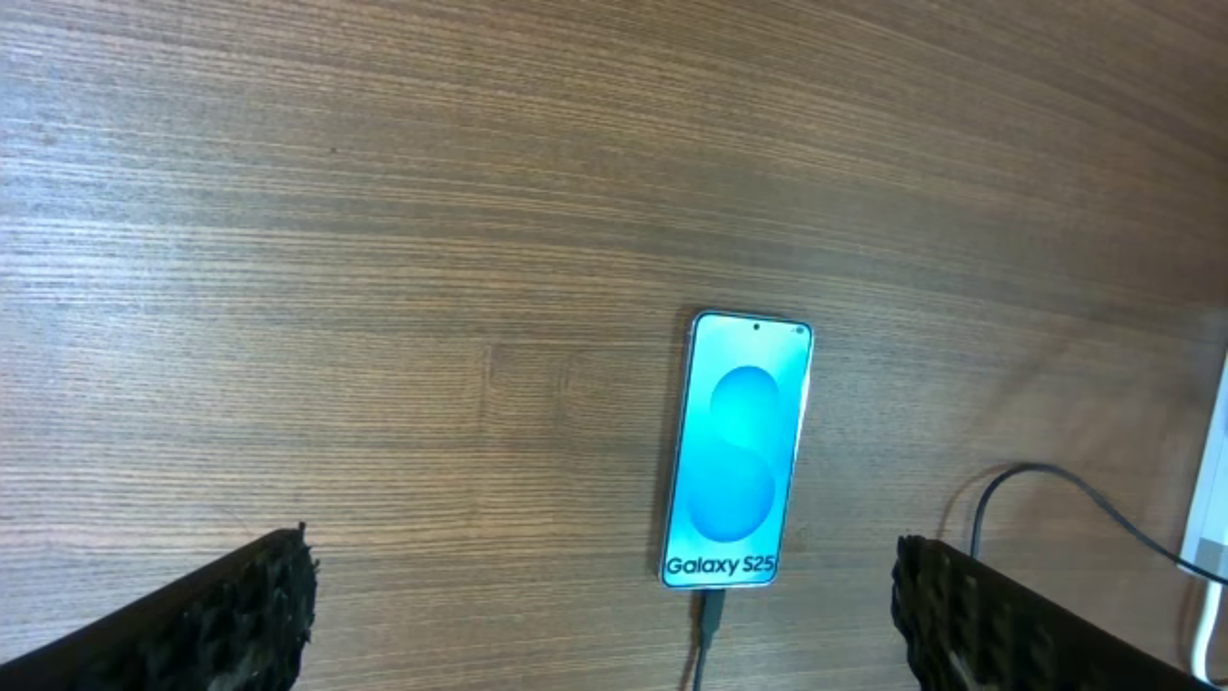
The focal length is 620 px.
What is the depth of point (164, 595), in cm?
6.9
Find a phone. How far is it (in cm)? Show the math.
Pixel: (749, 357)
Edges: (720, 585), (754, 315)
Size in the image = √((754 - 720)² + (585 - 315)²) = 272 px
Physical size ≈ 14.6 cm
Distance = focal length · physical size / size in the image = 620 · 14.6 / 272 = 33.3 cm
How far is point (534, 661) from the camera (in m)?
0.315
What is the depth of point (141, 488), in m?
0.252
